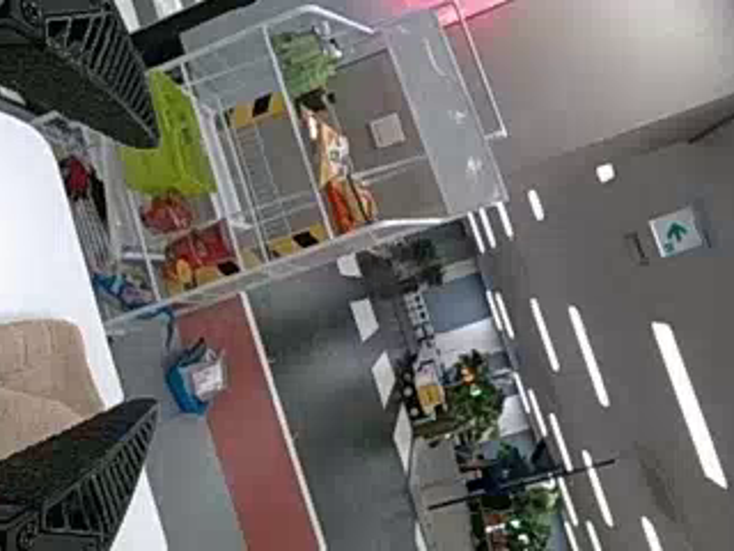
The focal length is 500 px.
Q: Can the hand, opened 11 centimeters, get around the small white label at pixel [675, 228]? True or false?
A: False
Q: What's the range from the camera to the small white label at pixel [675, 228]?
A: 280.9 centimeters
